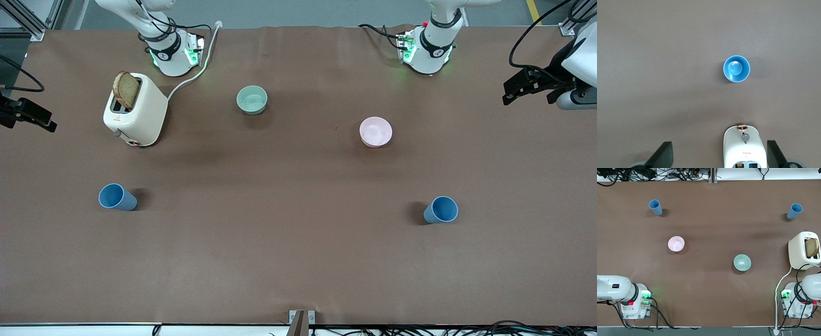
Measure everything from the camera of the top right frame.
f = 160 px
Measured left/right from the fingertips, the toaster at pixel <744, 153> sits 5.5 centimeters to the right.
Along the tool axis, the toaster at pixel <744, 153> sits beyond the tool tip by 27.5 centimeters.
